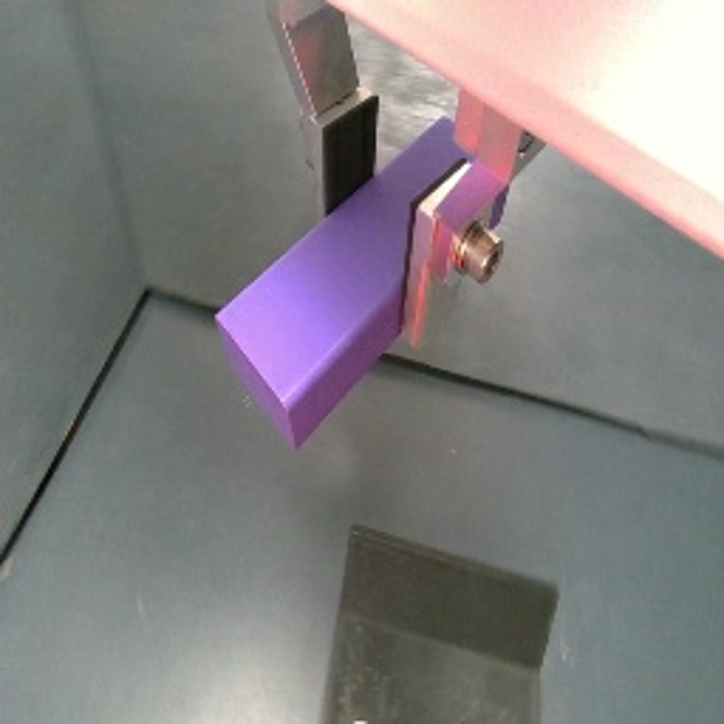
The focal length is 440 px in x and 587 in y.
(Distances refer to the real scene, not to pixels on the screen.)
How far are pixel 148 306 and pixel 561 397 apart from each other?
0.338 meters

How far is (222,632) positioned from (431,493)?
15.0 cm

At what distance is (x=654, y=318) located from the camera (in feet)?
1.081

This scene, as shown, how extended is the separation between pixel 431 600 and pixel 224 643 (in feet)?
0.400

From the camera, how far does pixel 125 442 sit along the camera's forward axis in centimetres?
31.1

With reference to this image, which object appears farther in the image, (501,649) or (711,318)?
(711,318)

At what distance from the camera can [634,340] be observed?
13.09 inches

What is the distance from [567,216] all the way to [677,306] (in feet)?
0.317

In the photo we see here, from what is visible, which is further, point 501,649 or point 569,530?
point 569,530

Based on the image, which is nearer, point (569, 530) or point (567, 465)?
point (569, 530)

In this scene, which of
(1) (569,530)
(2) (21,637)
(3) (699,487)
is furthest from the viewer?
(3) (699,487)

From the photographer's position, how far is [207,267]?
1.178 feet

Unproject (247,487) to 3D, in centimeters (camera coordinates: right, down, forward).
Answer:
(-7.2, 6.3, 30.2)

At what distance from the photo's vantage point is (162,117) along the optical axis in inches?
13.85

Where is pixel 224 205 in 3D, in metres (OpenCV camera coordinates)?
(-0.103, -0.096, 0.353)

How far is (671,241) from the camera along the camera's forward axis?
0.324m

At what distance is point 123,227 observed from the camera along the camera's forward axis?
36.0 centimetres

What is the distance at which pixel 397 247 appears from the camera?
0.151 meters

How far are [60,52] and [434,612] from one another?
0.410 metres

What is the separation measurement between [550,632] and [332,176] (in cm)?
24.7

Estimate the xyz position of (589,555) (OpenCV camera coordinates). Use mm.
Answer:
(159, 97, 296)

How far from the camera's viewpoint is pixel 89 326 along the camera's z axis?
1.069ft

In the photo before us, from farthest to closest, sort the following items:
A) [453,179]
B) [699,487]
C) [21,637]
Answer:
[699,487]
[21,637]
[453,179]
